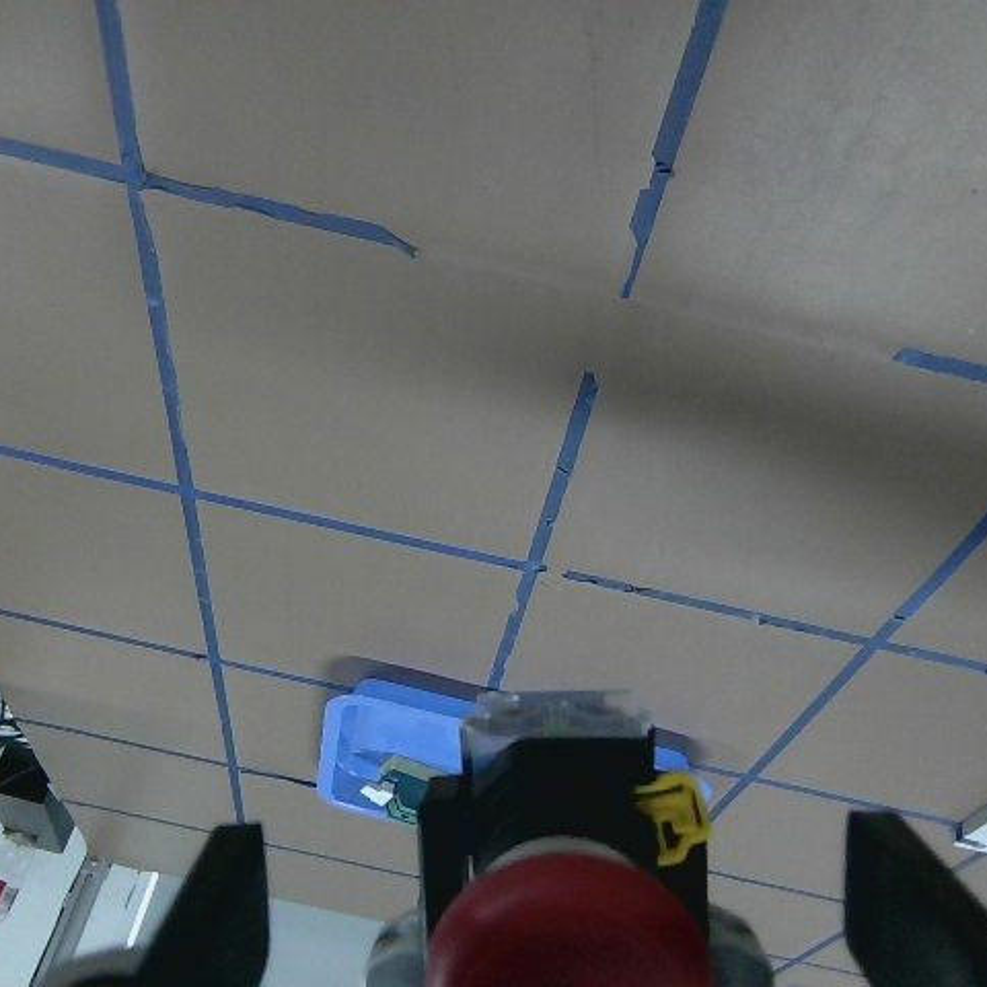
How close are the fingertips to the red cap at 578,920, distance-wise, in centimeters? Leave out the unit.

3.5

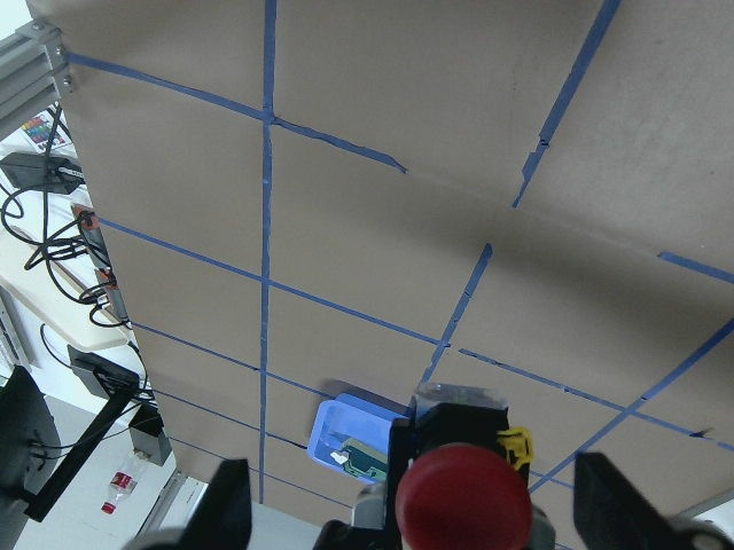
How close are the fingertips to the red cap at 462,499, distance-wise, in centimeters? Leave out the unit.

1.8

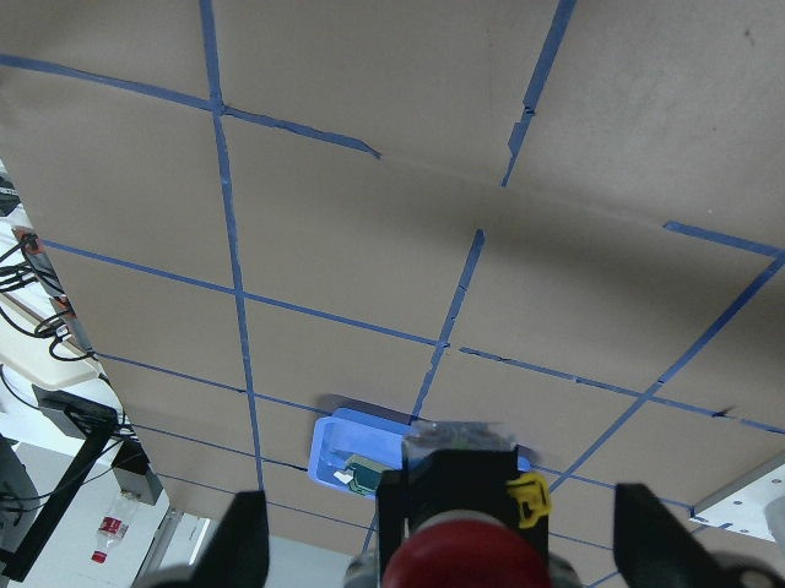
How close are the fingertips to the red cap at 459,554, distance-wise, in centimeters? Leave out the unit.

3.6

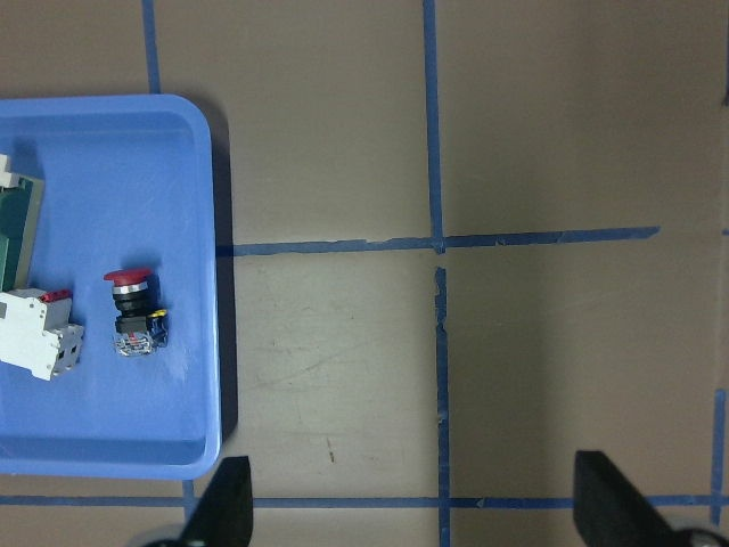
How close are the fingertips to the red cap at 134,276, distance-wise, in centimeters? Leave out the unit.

36.8

